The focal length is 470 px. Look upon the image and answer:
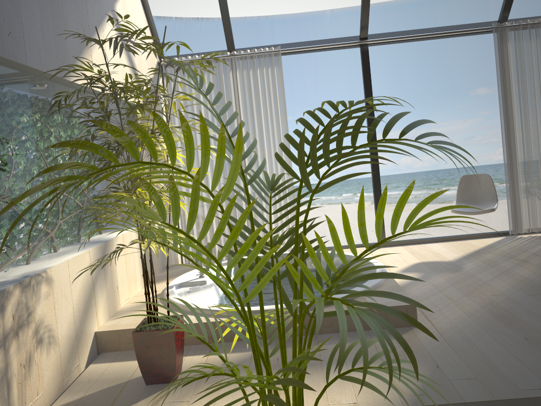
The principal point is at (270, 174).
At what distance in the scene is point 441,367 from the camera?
210 centimetres

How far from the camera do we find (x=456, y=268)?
370cm

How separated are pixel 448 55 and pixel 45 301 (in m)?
14.3

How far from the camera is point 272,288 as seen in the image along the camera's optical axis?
3.58m

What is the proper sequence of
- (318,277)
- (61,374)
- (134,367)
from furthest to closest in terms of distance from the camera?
(134,367)
(61,374)
(318,277)

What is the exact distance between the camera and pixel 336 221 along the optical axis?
15.1 m

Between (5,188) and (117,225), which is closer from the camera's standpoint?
(5,188)

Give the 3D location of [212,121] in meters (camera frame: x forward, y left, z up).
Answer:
(4.70, 0.59, 0.54)

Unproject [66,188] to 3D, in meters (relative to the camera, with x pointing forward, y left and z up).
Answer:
(0.83, 0.36, -0.02)

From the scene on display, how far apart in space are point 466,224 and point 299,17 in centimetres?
829

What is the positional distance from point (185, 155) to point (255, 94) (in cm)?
93

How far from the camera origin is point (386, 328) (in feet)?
2.76

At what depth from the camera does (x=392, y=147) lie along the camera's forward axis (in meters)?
1.03

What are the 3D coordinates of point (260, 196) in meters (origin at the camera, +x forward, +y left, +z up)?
(1.35, 0.03, -0.06)

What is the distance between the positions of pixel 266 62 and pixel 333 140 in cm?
365

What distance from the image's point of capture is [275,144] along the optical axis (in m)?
4.64

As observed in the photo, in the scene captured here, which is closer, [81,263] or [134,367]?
[134,367]

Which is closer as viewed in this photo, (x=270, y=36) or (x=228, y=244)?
(x=228, y=244)

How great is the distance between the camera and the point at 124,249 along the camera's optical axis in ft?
10.7

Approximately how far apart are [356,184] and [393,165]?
1291 mm

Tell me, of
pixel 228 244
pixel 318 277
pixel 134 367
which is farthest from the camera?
pixel 134 367

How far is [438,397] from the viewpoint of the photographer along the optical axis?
186 cm

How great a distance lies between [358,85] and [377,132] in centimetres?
160
